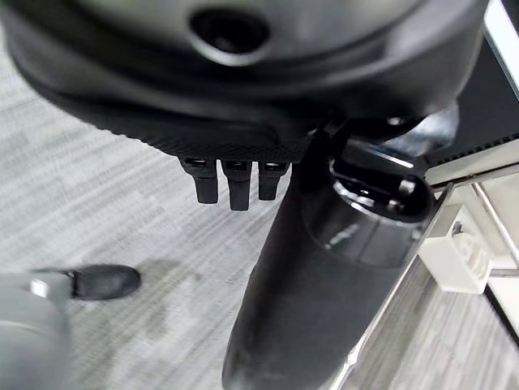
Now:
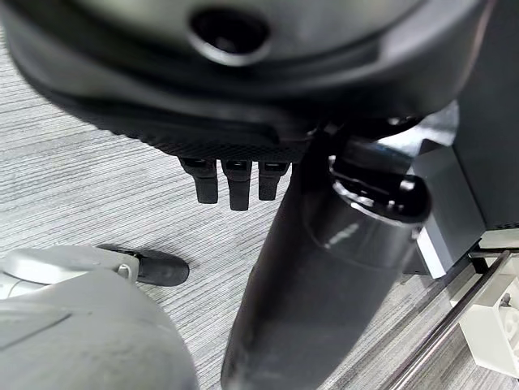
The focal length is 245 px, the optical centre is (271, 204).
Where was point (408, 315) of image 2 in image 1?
hidden
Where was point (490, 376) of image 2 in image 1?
[458, 298]
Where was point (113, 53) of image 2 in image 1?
on the gripper
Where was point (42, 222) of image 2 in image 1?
out of view
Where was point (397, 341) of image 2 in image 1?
hidden
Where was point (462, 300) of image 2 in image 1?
hidden
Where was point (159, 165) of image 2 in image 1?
[84, 172]
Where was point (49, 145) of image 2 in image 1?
out of view
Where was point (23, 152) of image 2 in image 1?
out of view
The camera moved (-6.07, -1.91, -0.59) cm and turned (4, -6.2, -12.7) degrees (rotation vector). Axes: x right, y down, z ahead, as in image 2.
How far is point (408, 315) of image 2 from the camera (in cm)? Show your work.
Same point in image 1: hidden, so can't triangulate
Depth ~ 85.6 cm
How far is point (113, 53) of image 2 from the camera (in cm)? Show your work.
Same point in image 1: it moves with the camera, so can't triangulate
Depth ~ 4.5 cm
